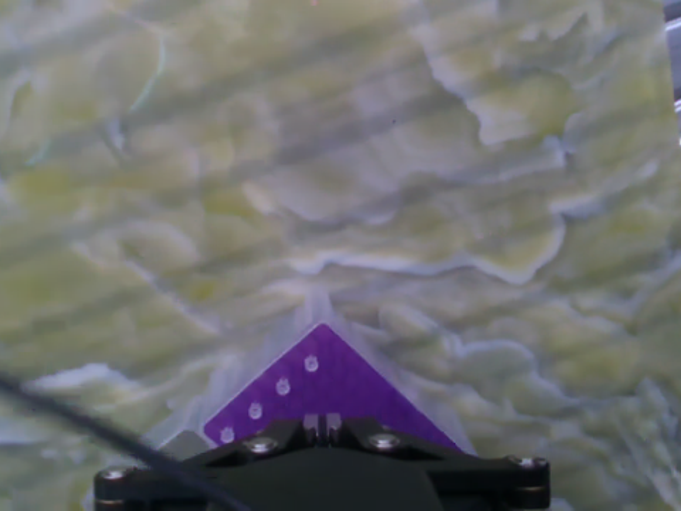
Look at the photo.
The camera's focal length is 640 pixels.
<question>Range to pixel x=33, y=426 (centimeters)? Just the number.</question>
<answer>34.2</answer>
<question>Find the real distance, not the image one, between pixel x=641, y=92 and pixel x=217, y=423. Give it in centimeters. Just the number.</question>
<answer>25.7</answer>
<question>Say how much deeper pixel x=483, y=364 sits than pixel x=386, y=165. Give it in centimeters. Just the number.</question>
<answer>4.8</answer>
<question>Checking: how far is pixel x=236, y=31 from my camera right now (centimeters)? Just the number.</question>
<answer>28.1</answer>
<question>How far is pixel x=483, y=364 located from pixel x=236, y=31 (centimeters)? Just the number.</question>
<answer>21.7</answer>
<question>Let me know the depth of pixel x=244, y=135. Give it in centimeters. Just the number.</question>
<answer>29.9</answer>
<question>What's the z-distance of pixel x=641, y=92 from the camera (centimeters)? Just the number.</question>
<answer>31.2</answer>
<question>How far apart, point to point, are pixel x=33, y=426 and pixel x=386, y=165 (centimeters)? Just the number.</question>
<answer>23.2</answer>
